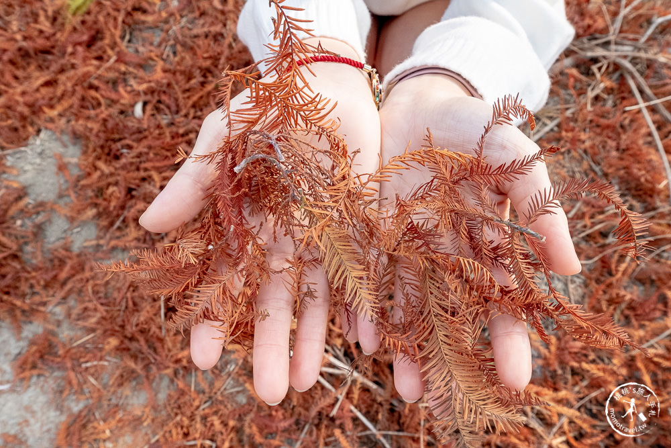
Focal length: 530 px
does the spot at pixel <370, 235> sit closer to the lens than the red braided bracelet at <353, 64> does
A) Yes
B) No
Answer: A
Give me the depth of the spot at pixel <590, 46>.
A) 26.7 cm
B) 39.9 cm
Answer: B
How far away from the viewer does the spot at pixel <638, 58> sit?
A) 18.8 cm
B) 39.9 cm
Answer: B
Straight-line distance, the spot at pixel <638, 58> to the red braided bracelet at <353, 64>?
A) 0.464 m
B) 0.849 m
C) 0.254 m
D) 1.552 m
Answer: C
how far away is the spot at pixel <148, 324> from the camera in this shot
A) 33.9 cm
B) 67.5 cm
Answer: A
